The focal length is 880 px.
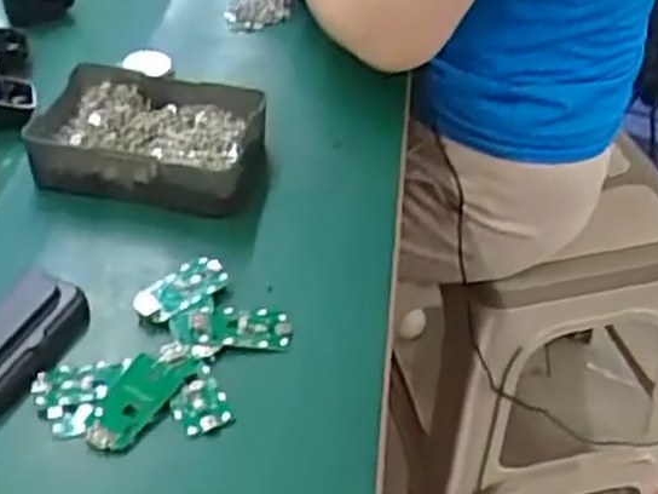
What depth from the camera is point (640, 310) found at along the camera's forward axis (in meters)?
1.044

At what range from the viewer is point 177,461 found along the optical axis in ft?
1.650

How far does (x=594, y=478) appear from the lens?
1.211 m

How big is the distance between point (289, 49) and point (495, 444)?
57.6cm

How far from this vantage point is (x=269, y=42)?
34.32 inches

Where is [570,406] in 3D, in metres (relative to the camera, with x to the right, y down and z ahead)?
(0.414, 0.273, 1.514)

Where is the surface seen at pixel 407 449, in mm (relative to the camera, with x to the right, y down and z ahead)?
(113, 292, 1274)

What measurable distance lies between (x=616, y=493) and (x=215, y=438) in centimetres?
91.2

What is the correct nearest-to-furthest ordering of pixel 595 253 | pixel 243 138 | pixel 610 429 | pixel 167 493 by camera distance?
1. pixel 167 493
2. pixel 243 138
3. pixel 595 253
4. pixel 610 429

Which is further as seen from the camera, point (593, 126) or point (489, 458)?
point (489, 458)

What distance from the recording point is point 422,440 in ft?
4.131

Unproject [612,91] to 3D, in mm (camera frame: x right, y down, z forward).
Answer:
(277, -152, 860)

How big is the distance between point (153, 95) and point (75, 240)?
0.514 ft

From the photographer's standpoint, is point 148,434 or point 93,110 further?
point 93,110

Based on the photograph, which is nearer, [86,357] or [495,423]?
[86,357]

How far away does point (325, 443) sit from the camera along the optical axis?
523 mm

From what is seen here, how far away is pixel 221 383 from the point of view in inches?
21.07

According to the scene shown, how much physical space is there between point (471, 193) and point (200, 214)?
0.341 metres

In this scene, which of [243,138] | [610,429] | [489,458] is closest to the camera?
[243,138]

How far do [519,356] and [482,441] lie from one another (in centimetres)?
14.9

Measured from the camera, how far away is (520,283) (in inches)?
38.88

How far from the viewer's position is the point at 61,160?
2.113 feet

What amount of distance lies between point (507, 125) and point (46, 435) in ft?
1.740
